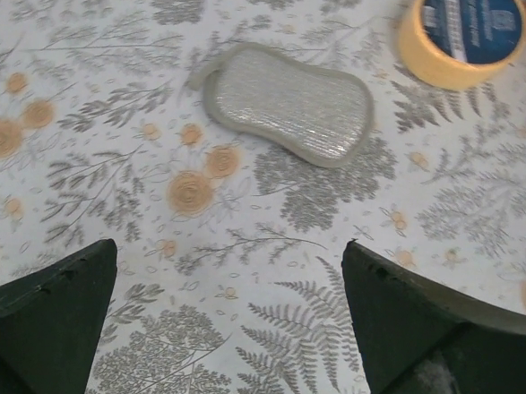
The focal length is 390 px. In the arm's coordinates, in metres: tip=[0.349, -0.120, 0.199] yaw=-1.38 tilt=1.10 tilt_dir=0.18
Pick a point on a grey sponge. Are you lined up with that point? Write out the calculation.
Grey sponge: at (289, 102)
Spot straight below the gripper: (223, 271)
Offset right in the picture ≈ 0.058 m
Offset up in the picture ≈ 0.149 m
Picture right, in the arm's axes = (cos(yaw), sin(yaw)) = (cos(-1.38), sin(-1.38)) = (0.190, -0.982)
Picture up, in the arm's axes = (-sin(yaw), cos(yaw)) = (0.982, 0.190)
Move = offset right × picture right + offset up × picture up = 0.058 × (0.190, -0.982) + 0.149 × (0.982, 0.190) = (0.157, -0.029) m
New position = tip + move = (0.349, -0.120) + (0.157, -0.029) = (0.506, -0.149) m
Length of the move = √(0.157² + (-0.029)²) = 0.160 m
Lined up (within 0.02 m)? 0.160 ≥ 0.02, so no
